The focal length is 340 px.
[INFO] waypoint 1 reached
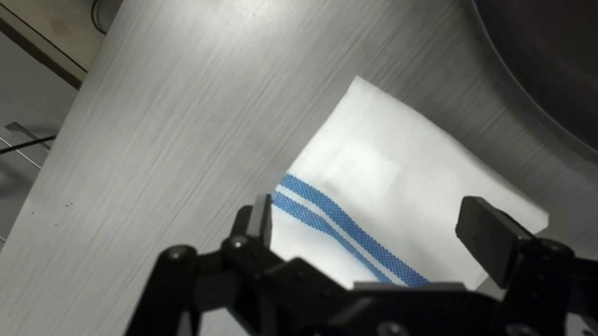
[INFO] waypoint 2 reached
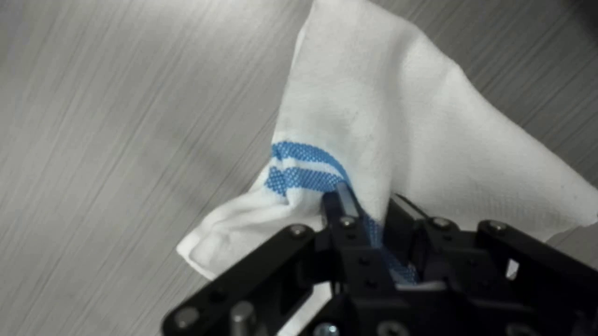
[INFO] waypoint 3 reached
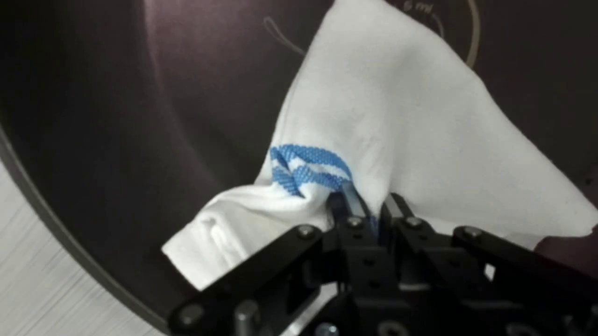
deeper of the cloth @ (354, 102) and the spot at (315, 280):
the cloth @ (354, 102)
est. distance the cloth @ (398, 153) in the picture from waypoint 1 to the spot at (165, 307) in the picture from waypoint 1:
0.162 meters
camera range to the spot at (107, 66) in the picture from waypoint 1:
0.241 meters
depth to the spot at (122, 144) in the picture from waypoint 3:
0.162 meters
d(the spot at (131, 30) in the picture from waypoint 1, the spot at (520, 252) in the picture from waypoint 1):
0.253 meters
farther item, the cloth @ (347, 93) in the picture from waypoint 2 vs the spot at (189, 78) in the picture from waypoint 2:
the spot at (189, 78) in the picture from waypoint 2
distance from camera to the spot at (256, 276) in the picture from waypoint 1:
0.098 meters
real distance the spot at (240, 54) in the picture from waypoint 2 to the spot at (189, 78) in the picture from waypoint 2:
0.029 meters
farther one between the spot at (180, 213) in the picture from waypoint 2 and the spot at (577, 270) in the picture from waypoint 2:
the spot at (180, 213) in the picture from waypoint 2
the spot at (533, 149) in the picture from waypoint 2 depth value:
0.139 meters
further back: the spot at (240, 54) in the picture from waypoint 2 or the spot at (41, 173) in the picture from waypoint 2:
the spot at (41, 173) in the picture from waypoint 2
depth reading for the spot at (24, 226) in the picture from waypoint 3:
0.202 meters
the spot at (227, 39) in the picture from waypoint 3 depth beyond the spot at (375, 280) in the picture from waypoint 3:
0.060 meters
